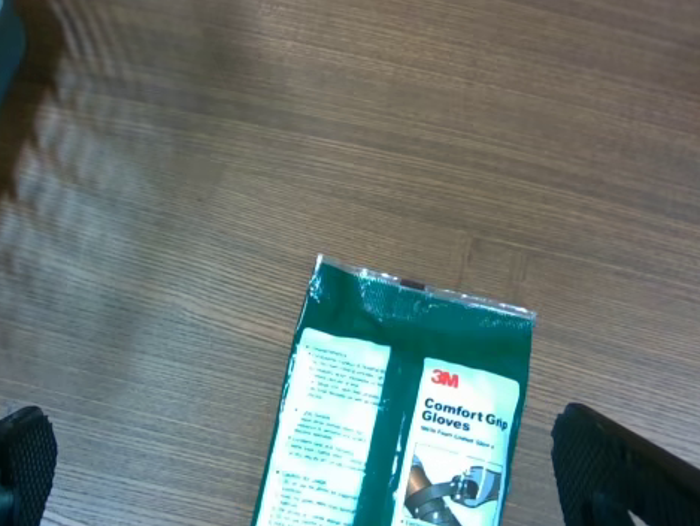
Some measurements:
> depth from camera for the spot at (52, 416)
Around 0.259 meters
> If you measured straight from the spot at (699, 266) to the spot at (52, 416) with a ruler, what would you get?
Around 0.407 meters
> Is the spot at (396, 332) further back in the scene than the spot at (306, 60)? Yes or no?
No
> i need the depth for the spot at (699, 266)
Around 0.330 meters
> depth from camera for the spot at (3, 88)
Around 0.295 meters
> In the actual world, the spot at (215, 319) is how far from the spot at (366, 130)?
Around 0.157 meters
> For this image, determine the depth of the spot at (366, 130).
Around 0.325 meters
